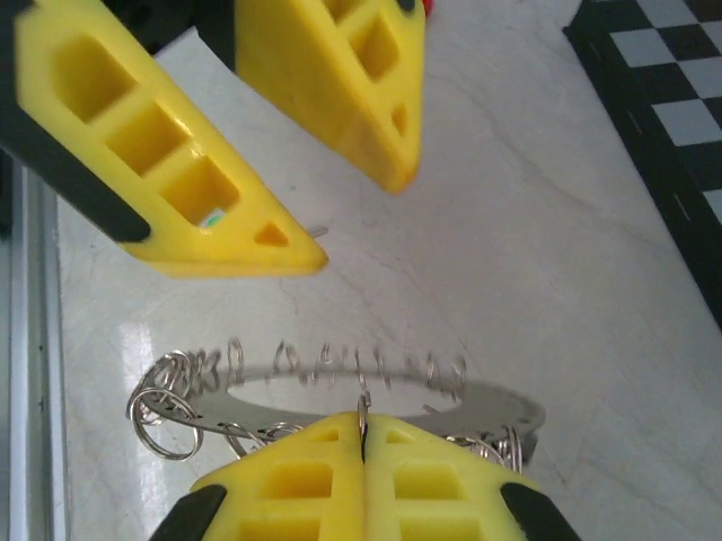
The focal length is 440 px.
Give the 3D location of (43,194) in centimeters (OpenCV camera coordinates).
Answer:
(-24.2, -6.0, 34.0)

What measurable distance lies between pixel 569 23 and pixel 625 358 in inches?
12.96

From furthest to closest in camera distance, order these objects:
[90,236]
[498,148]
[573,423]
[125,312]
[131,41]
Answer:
[498,148] → [90,236] → [125,312] → [573,423] → [131,41]

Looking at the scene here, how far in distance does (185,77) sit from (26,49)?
0.37 metres

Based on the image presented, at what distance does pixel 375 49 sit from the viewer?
96 millimetres

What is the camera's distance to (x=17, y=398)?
0.28 meters

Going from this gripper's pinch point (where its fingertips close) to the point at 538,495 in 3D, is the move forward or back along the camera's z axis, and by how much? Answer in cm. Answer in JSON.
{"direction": "back", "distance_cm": 3.1}

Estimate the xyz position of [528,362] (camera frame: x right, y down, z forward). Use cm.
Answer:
(11.3, 5.9, 29.0)

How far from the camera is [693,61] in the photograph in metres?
0.35

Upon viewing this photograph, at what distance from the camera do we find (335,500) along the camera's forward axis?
0.06 metres

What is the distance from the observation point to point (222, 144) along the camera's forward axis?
0.08 metres

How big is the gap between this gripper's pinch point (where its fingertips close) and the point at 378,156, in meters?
0.06

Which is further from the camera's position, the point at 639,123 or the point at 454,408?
the point at 639,123

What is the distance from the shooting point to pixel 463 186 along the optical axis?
34.6 centimetres

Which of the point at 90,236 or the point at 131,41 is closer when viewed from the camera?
the point at 131,41

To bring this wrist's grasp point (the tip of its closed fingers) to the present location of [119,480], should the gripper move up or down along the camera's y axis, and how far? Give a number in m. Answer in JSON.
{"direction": "down", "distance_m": 0.087}

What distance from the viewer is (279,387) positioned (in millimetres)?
281

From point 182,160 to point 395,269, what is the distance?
0.25 m

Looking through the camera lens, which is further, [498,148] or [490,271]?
[498,148]

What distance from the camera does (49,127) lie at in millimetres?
66

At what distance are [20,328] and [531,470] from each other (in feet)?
1.12

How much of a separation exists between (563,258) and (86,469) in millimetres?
341

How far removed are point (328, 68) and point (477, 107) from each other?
32.5 centimetres

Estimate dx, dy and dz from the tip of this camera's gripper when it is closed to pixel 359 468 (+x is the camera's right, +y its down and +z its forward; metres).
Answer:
(-0.001, -0.005, -0.024)

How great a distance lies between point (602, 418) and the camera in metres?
0.28

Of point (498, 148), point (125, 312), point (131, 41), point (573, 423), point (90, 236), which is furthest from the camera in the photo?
point (498, 148)

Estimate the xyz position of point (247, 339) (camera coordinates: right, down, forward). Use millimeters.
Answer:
(-72, 45, 293)
